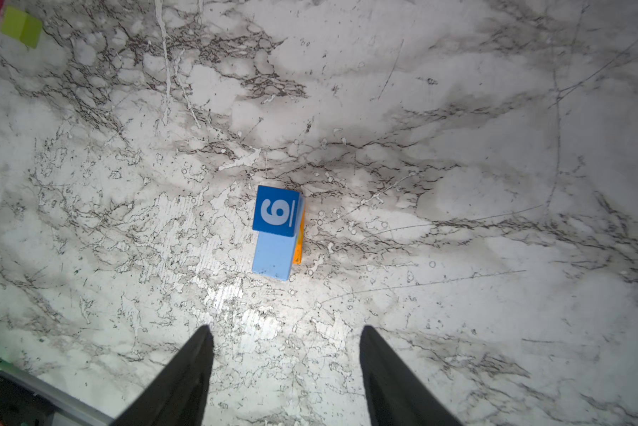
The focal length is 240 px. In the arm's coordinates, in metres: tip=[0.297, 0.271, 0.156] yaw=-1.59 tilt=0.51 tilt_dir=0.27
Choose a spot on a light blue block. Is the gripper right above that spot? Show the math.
Light blue block: at (274, 252)
Going straight down, the gripper lands at: (308, 261)
Gap right in the image ≈ -0.021 m
Gap up in the image ≈ 0.020 m
Image right, in the arm's axes = (cos(yaw), sin(yaw)) = (cos(-1.59), sin(-1.59)) = (-0.019, -1.000)
Image up, in the arm's axes = (-sin(yaw), cos(yaw)) = (1.000, -0.019)
Move = gap right × image right + gap up × image up = -0.021 × (-0.019, -1.000) + 0.020 × (1.000, -0.019) = (0.020, 0.021) m
Target = tip + move = (0.297, 0.271) + (0.020, 0.021) = (0.317, 0.292) m
Length of the move = √(0.020² + 0.021²) = 0.029 m
Lined up (within 0.02 m)? 0.029 ≥ 0.02, so no
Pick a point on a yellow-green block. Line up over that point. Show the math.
Yellow-green block: at (14, 16)
Going straight down, the gripper lands at: (308, 261)
Gap right in the image ≈ -0.324 m
Gap up in the image ≈ 0.252 m
Image right, in the arm's axes = (cos(yaw), sin(yaw)) = (cos(-1.59), sin(-1.59)) = (-0.019, -1.000)
Image up, in the arm's axes = (-sin(yaw), cos(yaw)) = (1.000, -0.019)
Move = gap right × image right + gap up × image up = -0.324 × (-0.019, -1.000) + 0.252 × (1.000, -0.019) = (0.258, 0.319) m
Target = tip + move = (0.297, 0.271) + (0.258, 0.319) = (0.555, 0.590) m
Length of the move = √(0.258² + 0.319²) = 0.410 m
Already lined up (within 0.02 m)? 0.410 ≥ 0.02, so no
